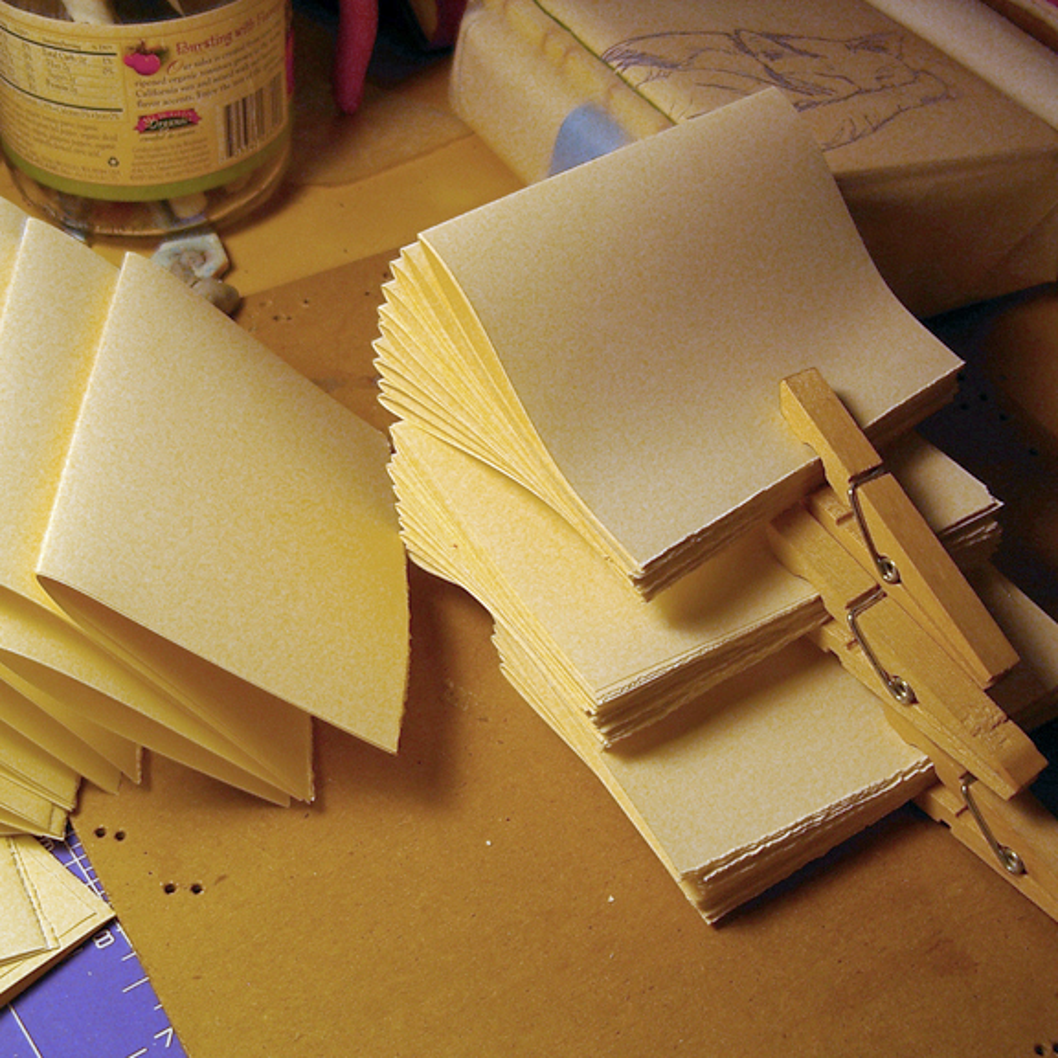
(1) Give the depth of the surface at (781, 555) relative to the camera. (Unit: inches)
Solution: Depth: 15.5 in.
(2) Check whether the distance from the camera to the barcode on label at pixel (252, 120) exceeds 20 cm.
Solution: Yes
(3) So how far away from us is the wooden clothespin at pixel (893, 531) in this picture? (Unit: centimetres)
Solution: It's roughly 37.5 cm from the lens.
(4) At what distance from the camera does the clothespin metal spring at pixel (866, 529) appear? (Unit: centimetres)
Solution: It's about 38.0 cm away.
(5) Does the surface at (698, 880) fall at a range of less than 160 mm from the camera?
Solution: No
